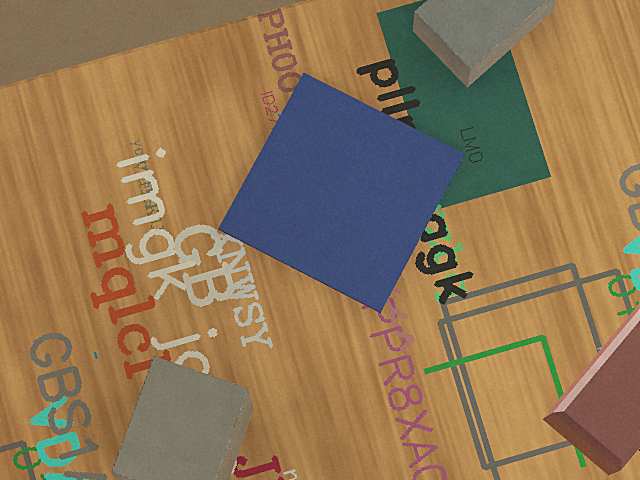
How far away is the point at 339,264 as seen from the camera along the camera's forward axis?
1.09 meters

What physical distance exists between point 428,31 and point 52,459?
0.24 meters

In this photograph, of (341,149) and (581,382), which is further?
(341,149)

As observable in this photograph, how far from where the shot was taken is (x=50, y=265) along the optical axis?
109.1 centimetres

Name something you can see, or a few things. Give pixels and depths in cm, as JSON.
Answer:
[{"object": "tile", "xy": [341, 192], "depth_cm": 109.5}]

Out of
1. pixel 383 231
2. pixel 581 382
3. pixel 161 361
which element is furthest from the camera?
pixel 383 231

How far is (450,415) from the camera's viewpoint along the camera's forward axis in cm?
107.6

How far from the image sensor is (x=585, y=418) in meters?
0.72

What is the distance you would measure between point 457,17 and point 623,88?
0.08 m

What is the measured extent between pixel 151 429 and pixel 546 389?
0.17 meters

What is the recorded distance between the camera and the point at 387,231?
3.579 feet

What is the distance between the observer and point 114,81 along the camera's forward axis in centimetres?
110.8

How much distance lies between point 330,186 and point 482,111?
0.07m

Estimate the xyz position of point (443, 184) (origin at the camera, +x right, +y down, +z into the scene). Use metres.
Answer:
(0.053, -0.024, 1.095)

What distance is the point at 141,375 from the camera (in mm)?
1081

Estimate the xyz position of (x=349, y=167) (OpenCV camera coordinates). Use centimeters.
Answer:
(1.3, -3.1, 109.7)

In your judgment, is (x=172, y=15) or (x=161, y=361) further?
(x=172, y=15)

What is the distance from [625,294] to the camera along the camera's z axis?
1086 mm
